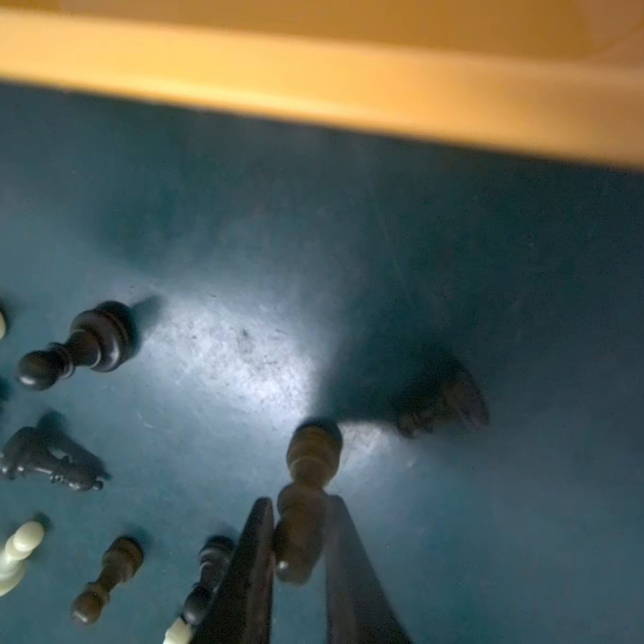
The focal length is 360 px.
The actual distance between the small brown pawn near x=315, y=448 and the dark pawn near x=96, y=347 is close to 3.1 in.
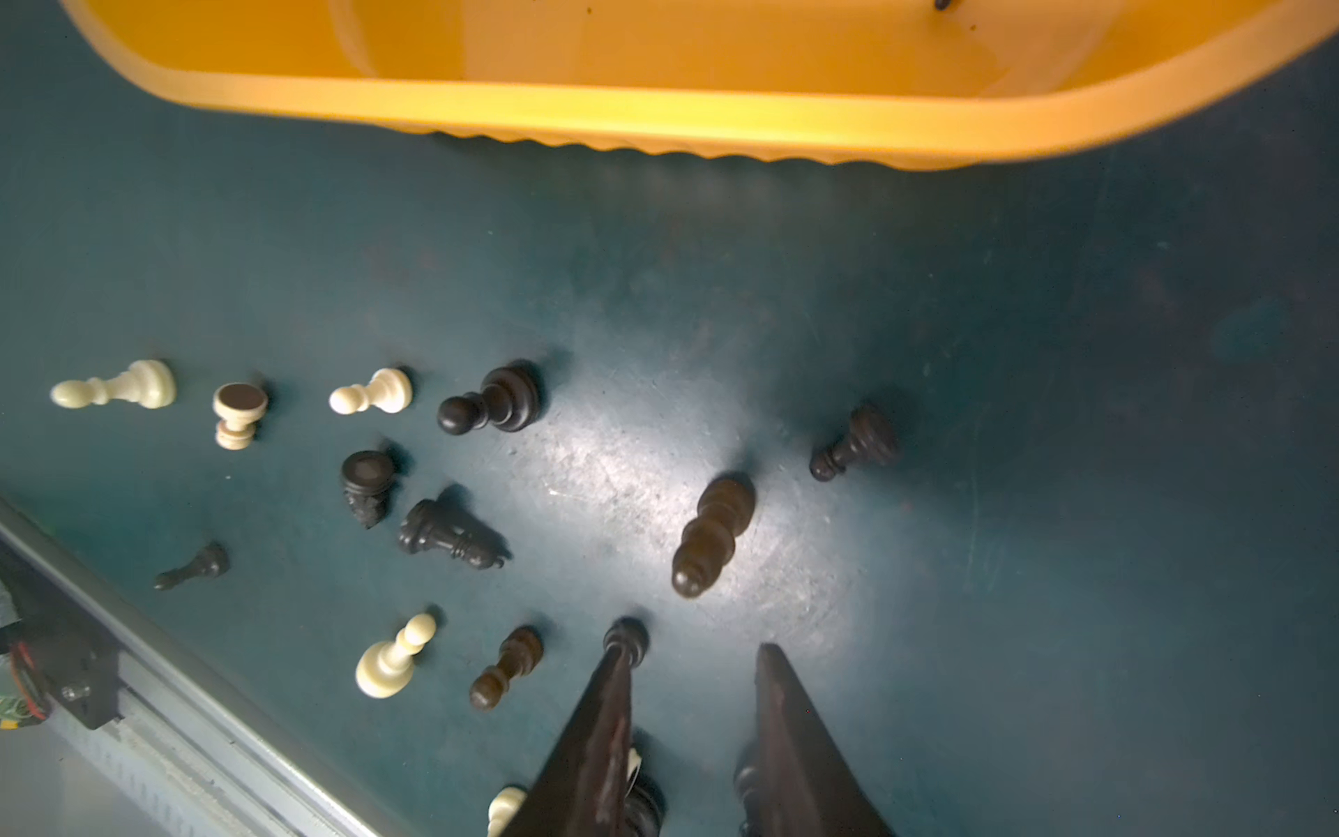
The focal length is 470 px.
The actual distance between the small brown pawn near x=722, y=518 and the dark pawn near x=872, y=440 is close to 1.8 in.
